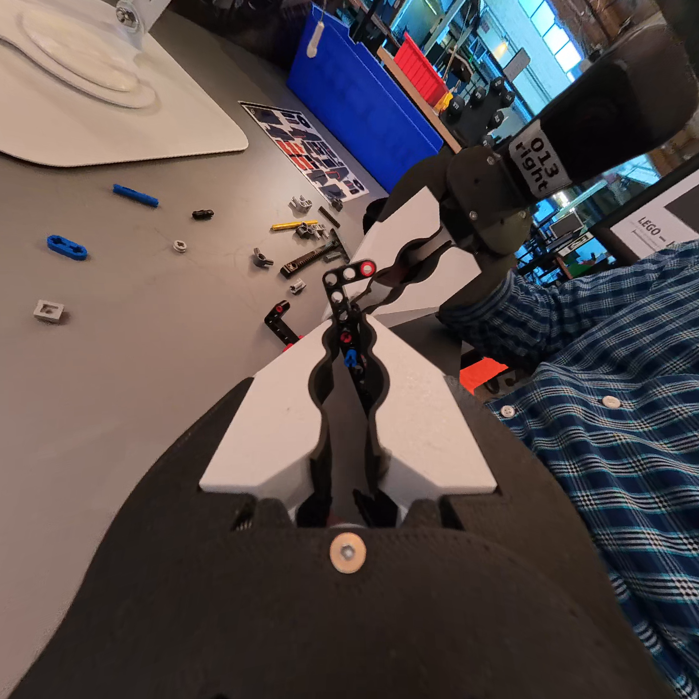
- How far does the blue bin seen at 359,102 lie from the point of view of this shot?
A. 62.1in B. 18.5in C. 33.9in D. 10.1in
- B.
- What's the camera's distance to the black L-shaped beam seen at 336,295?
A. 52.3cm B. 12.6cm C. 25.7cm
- B.
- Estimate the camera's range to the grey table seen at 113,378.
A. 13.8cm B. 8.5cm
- A.
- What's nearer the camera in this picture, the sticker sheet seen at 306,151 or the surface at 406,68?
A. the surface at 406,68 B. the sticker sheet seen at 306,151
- B.
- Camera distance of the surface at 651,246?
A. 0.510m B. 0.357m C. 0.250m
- A.
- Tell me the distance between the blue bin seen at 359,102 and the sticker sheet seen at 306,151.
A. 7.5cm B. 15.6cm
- B.
